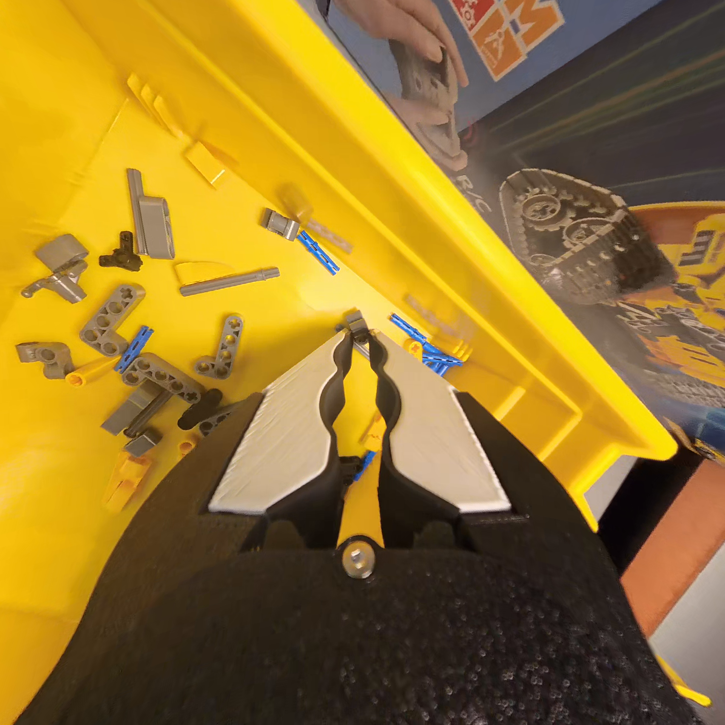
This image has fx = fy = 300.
1. depth from camera for the spot at pixel (668, 497)
9.7 inches
2. At what distance from the camera does the spot at pixel (250, 295) appear?
5.6 inches
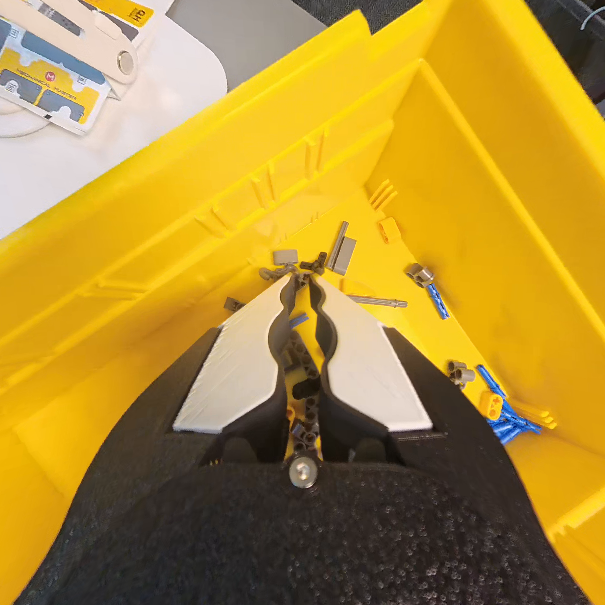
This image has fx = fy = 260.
3. depth from camera for the spot at pixel (45, 466)
6.3 inches
4. At what distance from the camera does the spot at pixel (261, 258) appear?
6.4 inches
